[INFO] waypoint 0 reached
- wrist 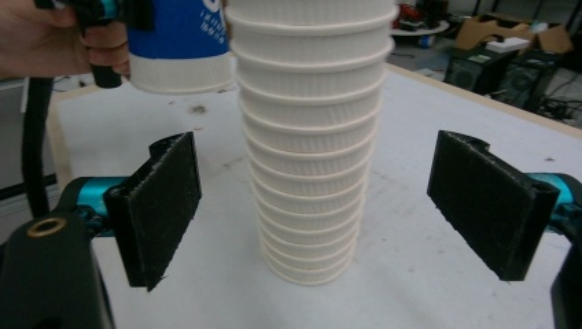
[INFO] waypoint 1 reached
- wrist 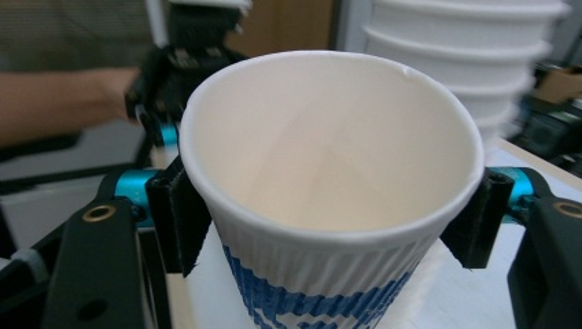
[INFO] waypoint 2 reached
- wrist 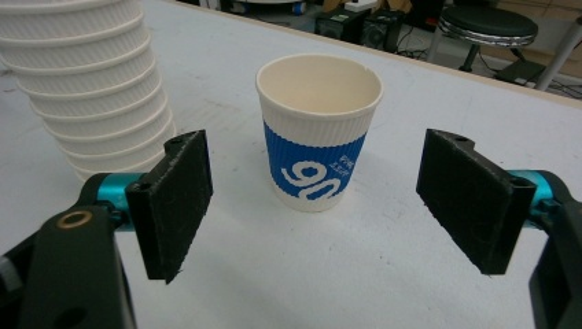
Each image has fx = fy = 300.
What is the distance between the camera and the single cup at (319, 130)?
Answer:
Approximately 15.9 cm.
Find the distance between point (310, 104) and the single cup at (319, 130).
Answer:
Approximately 6.7 cm.
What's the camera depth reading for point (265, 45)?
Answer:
Approximately 46.5 cm.
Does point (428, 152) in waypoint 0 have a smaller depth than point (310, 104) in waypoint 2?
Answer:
Nope.
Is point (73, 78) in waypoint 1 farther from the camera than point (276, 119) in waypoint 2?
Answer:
Yep.
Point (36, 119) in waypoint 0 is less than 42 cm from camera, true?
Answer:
Yep.
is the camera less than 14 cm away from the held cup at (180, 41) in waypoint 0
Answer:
Nope.
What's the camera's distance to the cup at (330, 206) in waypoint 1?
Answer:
Approximately 14.5 cm.
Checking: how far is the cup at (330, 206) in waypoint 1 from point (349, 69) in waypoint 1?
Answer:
Approximately 6.5 cm.
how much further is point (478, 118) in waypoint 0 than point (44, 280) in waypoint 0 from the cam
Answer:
Approximately 35.7 cm.
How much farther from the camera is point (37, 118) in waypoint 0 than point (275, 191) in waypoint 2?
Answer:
8.4 cm.
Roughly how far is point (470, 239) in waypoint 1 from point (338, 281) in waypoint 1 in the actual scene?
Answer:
Approximately 4.5 cm.
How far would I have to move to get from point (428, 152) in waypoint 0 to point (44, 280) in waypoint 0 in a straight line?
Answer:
Approximately 35.9 cm.
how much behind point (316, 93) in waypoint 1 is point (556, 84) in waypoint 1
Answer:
Approximately 216.2 cm.
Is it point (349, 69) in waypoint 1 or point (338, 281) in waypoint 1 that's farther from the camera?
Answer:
Point (349, 69) in waypoint 1.
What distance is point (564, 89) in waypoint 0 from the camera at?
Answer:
Approximately 197.1 cm.
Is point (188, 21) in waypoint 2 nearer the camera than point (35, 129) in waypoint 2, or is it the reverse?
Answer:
Point (35, 129) in waypoint 2.
